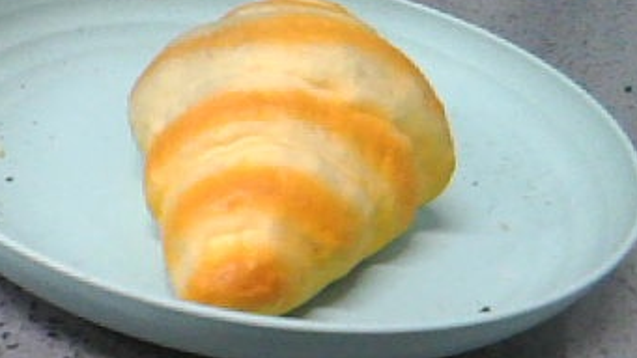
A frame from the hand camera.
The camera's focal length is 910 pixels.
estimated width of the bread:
77 millimeters
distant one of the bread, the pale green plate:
the pale green plate
